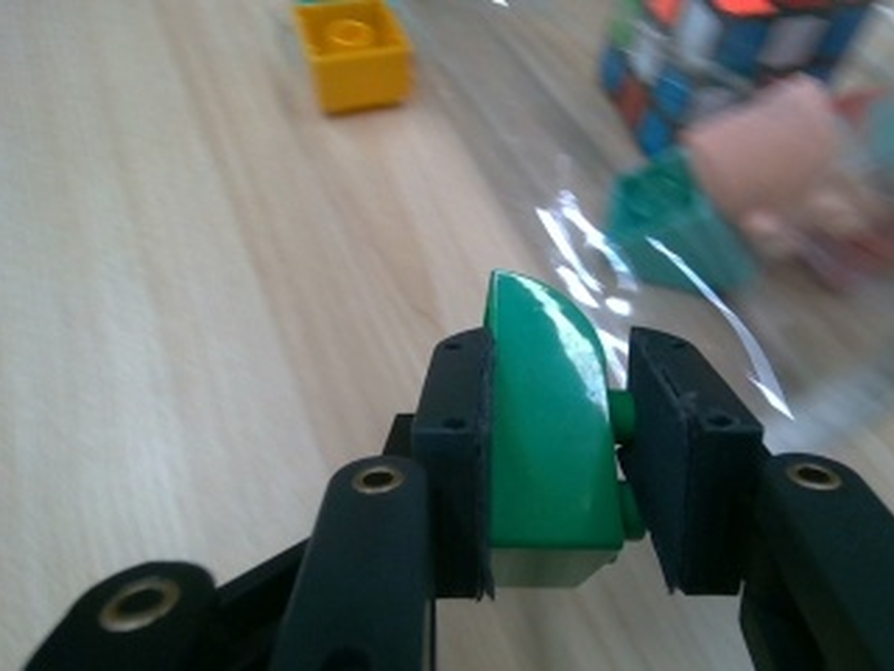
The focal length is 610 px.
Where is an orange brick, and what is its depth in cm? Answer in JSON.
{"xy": [356, 51], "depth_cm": 19.0}
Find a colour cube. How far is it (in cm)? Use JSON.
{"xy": [736, 48], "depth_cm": 16.6}
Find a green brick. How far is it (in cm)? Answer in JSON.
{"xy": [548, 420], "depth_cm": 9.2}
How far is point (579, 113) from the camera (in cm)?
22.0
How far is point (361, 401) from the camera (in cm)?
15.1
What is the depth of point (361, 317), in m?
0.164
